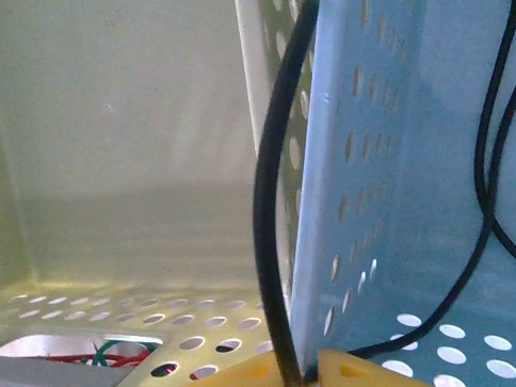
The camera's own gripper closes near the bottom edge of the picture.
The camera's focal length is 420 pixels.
how far left-right is the blue basket at <412, 23> relative to the hand
Answer in centimetres.
3.5 centimeters to the right
How far in front of the end effector tip, along its axis, is the blue basket at <412, 23> in centimetres?
7.8 centimeters
What is the up/down distance the TCP must travel in the tool frame to align with the blue basket at <412, 23> in centimetres?
6.9 centimeters up
